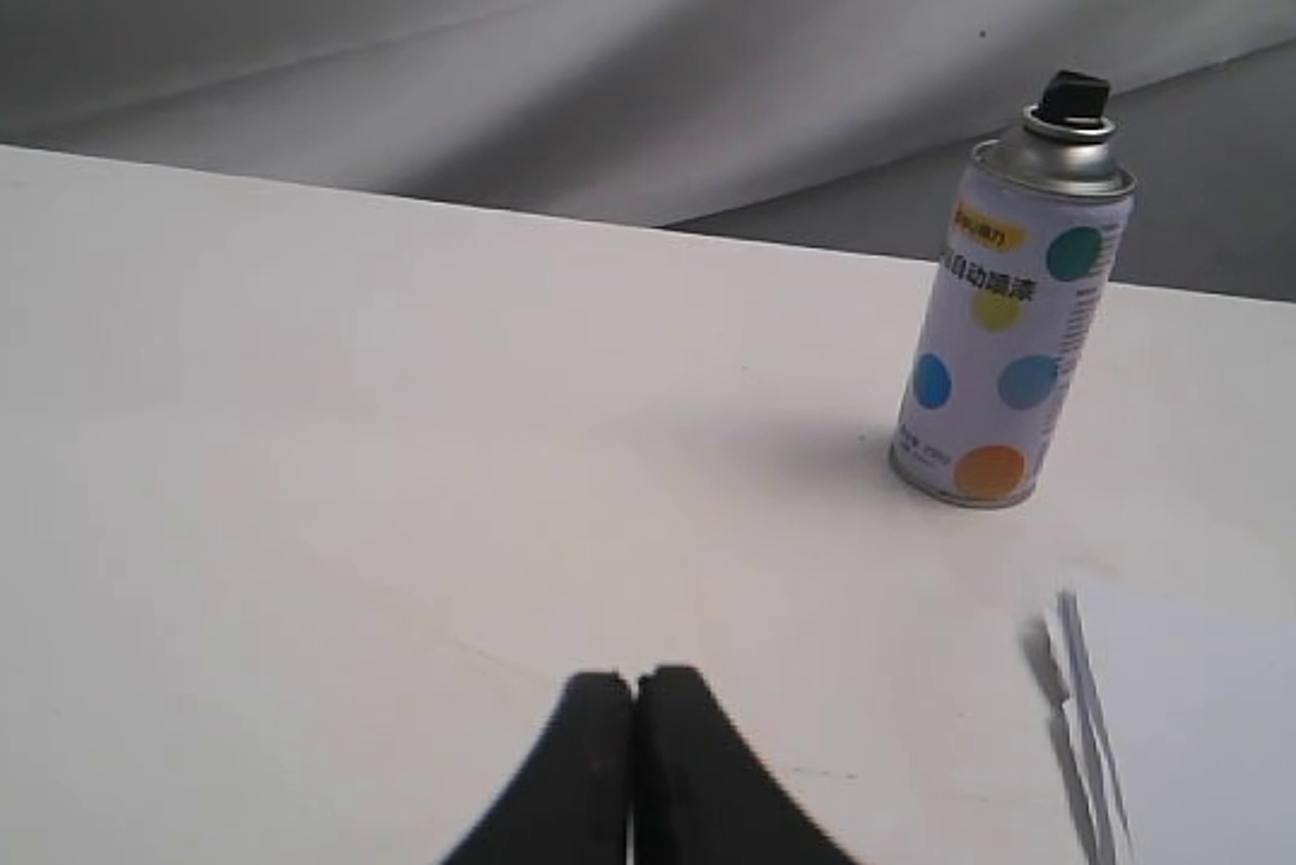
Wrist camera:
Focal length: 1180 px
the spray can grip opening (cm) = 5.7
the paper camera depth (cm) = 36.6
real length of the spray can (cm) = 16.2
